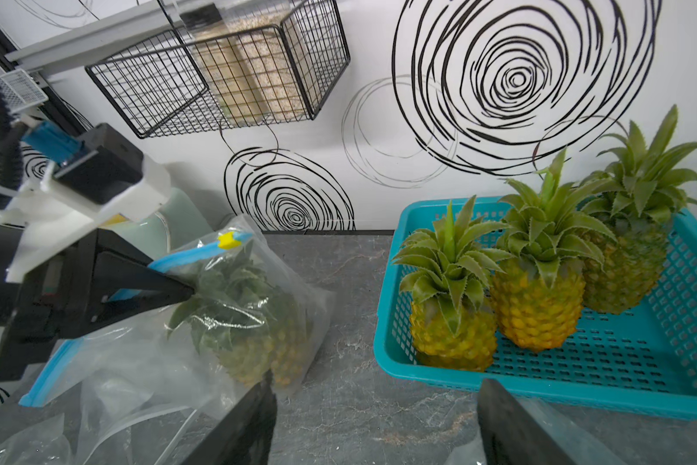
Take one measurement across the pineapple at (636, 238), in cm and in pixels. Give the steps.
Actual span ≈ 20.3 cm
Opposite edges: (623, 311), (658, 128)
Apparent span = √((658 - 623)² + (311 - 128)²) = 186 px
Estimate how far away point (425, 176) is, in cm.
53.5
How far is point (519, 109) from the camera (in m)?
0.424
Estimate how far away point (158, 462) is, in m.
0.366
